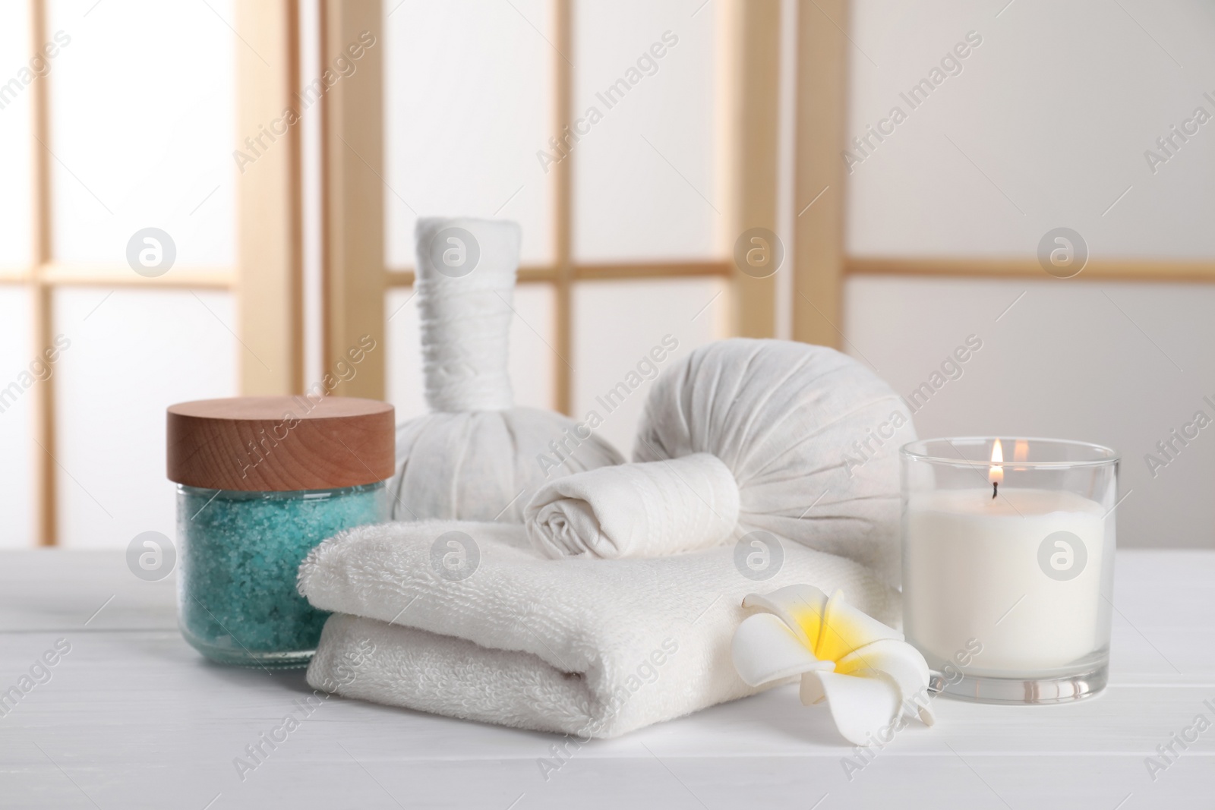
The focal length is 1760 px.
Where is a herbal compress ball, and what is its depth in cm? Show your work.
Pixel: (477, 386)
Edges: (459, 219), (486, 520)
Apparent span = sqrt((486 - 459)**2 + (520 - 219)**2) = 302 px
Physical span ~ 12.8 cm
Depth = focal length * physical span / apparent span = 1760 * 12.8 / 302 = 74.6 cm
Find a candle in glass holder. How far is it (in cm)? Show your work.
Pixel: (1010, 564)
Edges: (988, 439), (1036, 700)
Apparent span = sqrt((1036 - 988)**2 + (700 - 439)**2) = 265 px
Physical span ~ 9.0 cm
Depth = focal length * physical span / apparent span = 1760 * 9.0 / 265 = 59.8 cm
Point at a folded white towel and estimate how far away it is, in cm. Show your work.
Pixel: (542, 623)
Edges: (328, 623), (892, 623)
Apparent span = 892 - 328 = 564 px
Physical span ~ 19.0 cm
Depth = focal length * physical span / apparent span = 1760 * 19.0 / 564 = 59.3 cm
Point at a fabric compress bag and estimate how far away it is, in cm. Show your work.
Pixel: (745, 461)
Edges: (526, 512), (913, 429)
Apparent span = sqrt((913 - 526)**2 + (512 - 429)**2) = 396 px
Physical span ~ 15.3 cm
Depth = focal length * physical span / apparent span = 1760 * 15.3 / 396 = 68.0 cm
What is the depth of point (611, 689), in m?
0.557
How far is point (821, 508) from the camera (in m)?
0.680
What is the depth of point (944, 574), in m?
0.606
